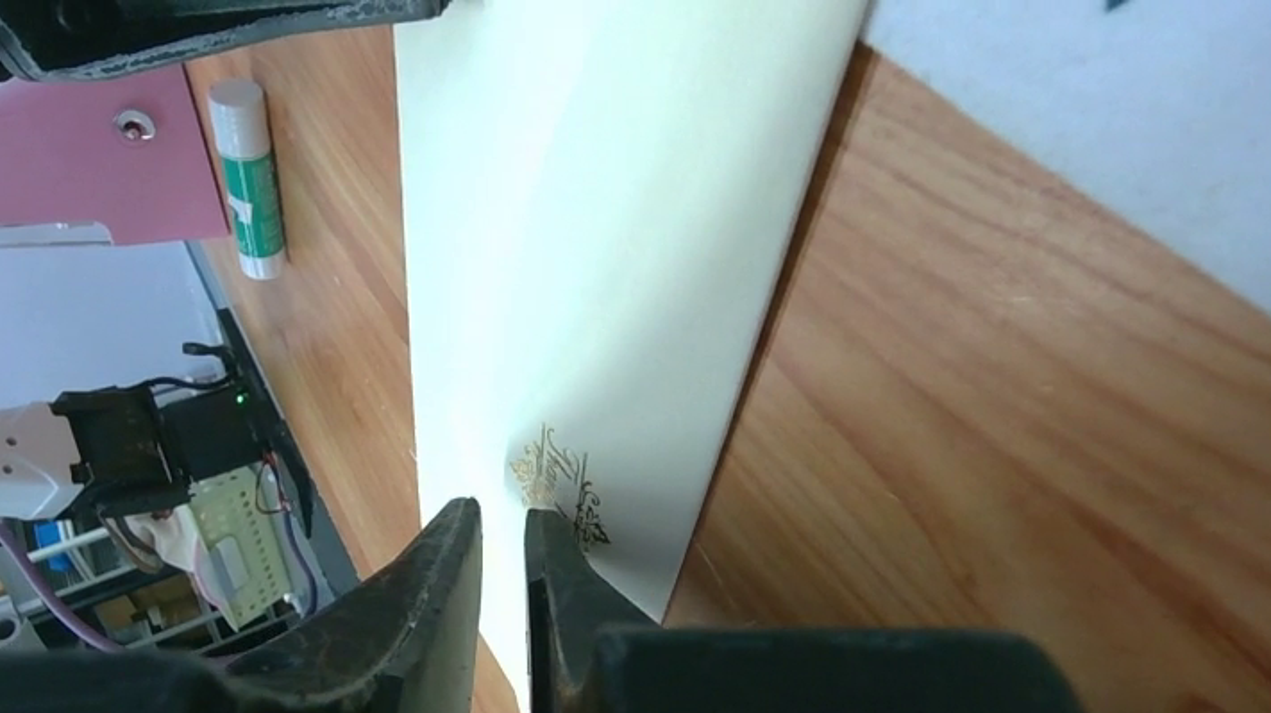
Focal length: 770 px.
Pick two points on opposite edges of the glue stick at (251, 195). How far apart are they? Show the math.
True size: about 8.1 cm
Edges: (233, 79), (264, 279)
Size in the image = sqrt((264 - 233)^2 + (279 - 79)^2) = 202 px
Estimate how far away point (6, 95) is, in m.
0.41
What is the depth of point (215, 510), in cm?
83.4
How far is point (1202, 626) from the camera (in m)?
0.06
